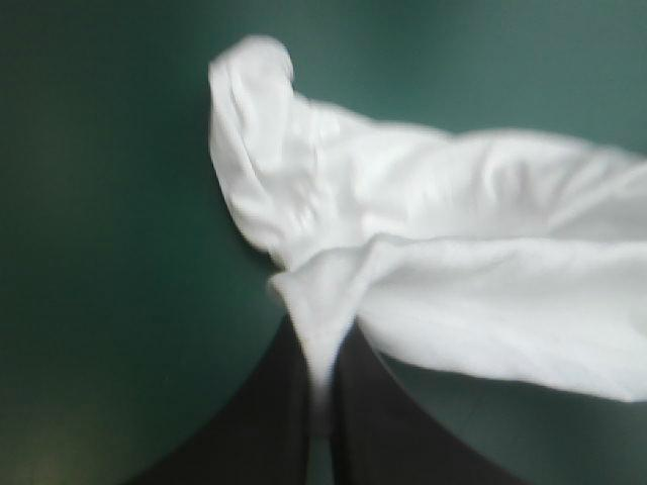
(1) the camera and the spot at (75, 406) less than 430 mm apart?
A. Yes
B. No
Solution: A
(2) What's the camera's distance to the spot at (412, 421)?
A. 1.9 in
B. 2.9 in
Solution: B
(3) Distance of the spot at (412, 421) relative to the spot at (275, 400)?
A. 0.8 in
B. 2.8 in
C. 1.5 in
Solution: A
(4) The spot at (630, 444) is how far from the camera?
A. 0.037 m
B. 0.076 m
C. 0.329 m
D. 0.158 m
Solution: C
